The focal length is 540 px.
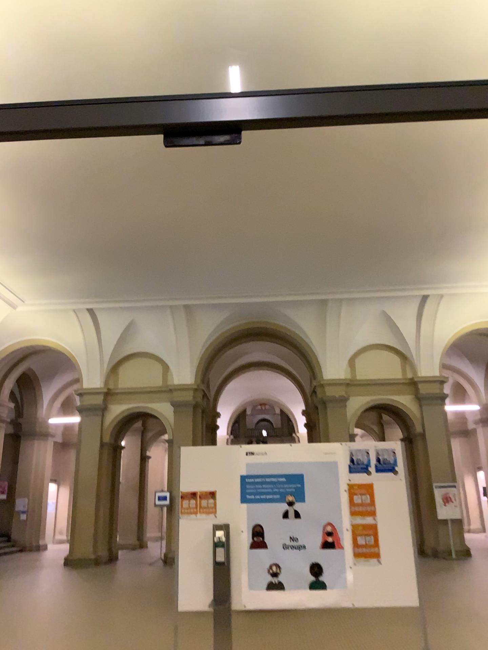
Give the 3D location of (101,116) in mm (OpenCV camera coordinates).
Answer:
(-352, -502, 1347)

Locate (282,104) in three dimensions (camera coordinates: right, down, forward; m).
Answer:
(0.10, -0.53, 1.34)

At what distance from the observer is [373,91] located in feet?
4.42

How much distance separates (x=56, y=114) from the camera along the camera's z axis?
1.37 metres

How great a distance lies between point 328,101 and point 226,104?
251 millimetres

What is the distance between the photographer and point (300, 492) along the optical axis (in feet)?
13.9

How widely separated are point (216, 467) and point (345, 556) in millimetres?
1187

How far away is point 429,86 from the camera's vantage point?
1347 millimetres

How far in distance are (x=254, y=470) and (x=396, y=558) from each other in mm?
1247

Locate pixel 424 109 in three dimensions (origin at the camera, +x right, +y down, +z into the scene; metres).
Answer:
(0.45, -0.51, 1.33)

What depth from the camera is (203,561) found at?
13.5 ft

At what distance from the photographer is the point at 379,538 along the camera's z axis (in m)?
4.11

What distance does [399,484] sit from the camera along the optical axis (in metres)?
4.21

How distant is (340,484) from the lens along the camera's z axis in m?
4.25

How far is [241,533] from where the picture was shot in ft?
13.6

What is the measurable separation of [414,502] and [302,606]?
45.8 inches
